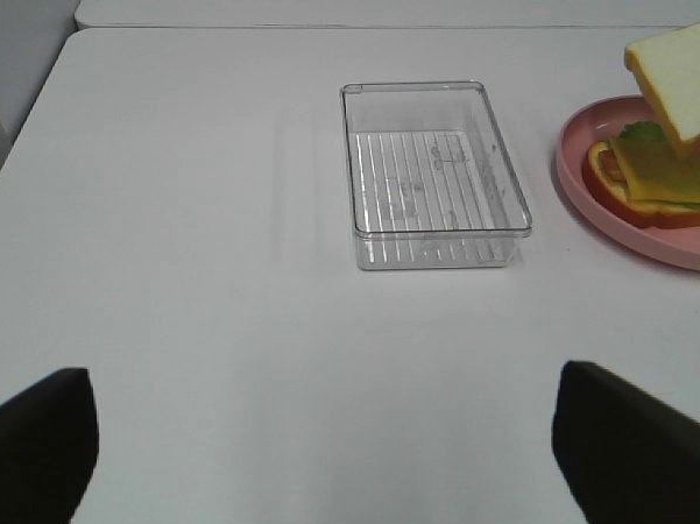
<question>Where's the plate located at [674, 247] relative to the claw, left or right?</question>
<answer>right</answer>
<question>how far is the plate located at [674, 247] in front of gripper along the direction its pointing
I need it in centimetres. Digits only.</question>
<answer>30.8</answer>
